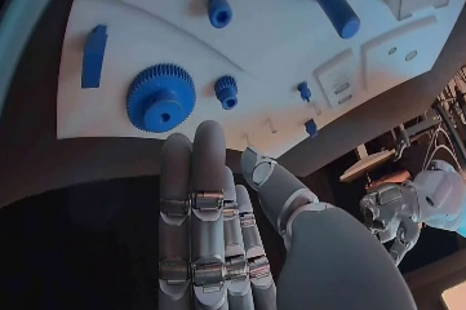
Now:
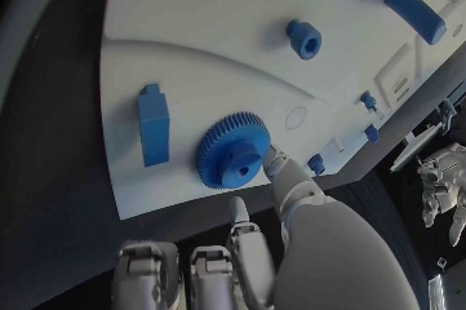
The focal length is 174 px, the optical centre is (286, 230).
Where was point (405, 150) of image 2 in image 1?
[357, 164]
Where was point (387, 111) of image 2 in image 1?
[329, 111]
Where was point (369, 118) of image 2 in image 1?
[309, 111]
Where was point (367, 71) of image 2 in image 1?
[303, 63]
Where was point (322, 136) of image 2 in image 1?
[254, 111]
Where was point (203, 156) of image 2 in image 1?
[131, 94]
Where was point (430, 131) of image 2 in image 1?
[383, 154]
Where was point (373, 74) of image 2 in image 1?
[312, 68]
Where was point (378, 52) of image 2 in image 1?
[316, 47]
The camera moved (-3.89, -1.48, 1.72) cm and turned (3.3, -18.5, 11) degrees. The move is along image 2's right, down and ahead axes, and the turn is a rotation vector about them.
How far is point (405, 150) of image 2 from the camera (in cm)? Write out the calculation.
Match in image 1: (357, 164)
Lens distortion: too large to triangulate
Depth ≈ 130.5 cm
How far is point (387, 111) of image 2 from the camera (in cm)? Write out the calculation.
Match in image 1: (329, 111)
Lens distortion: too large to triangulate
Depth ≈ 24.6 cm
